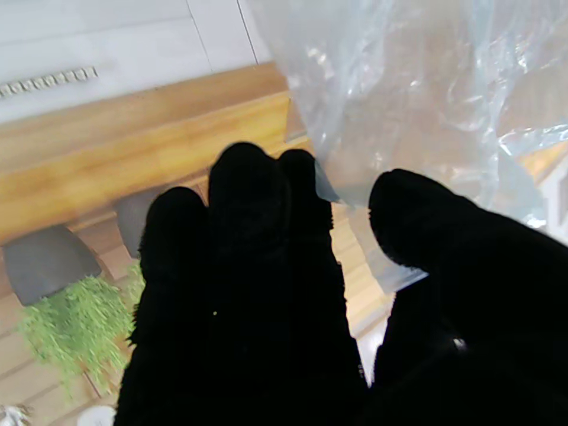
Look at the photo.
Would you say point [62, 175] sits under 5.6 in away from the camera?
Nope.
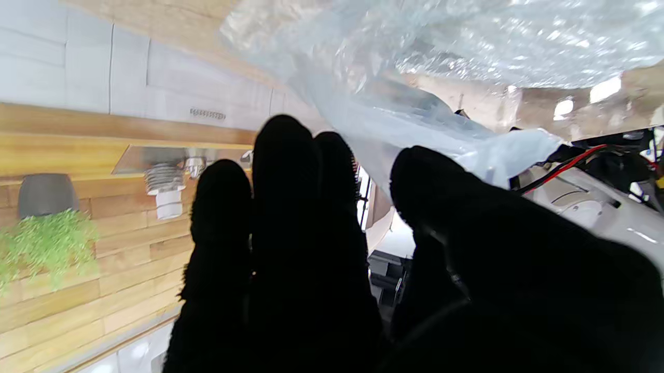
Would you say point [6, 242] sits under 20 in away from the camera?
Yep.
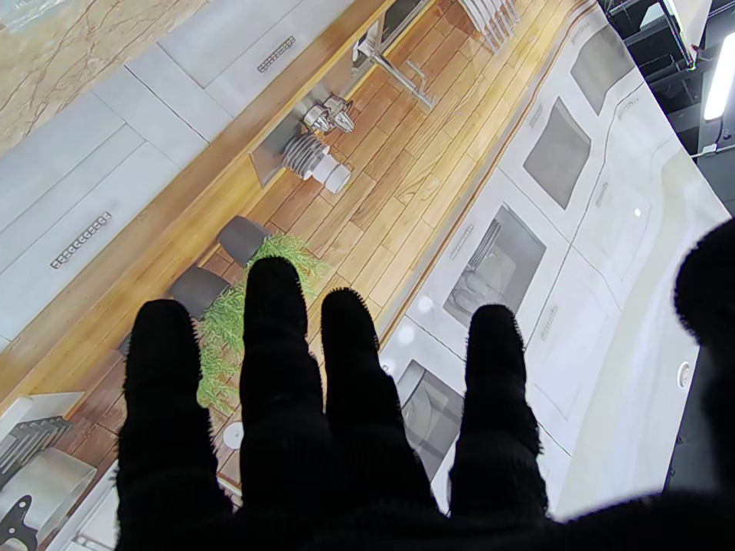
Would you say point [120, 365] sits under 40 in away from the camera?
Yep.
